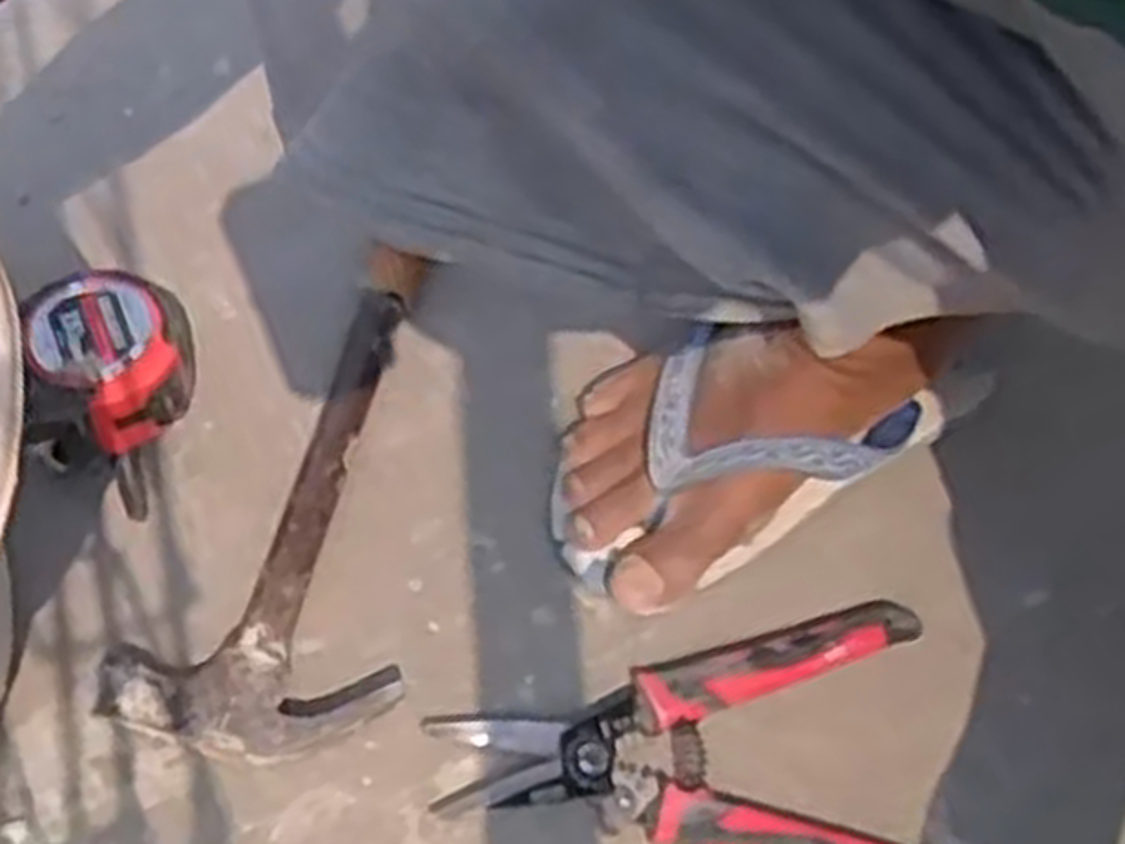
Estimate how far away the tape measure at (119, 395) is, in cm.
63.2
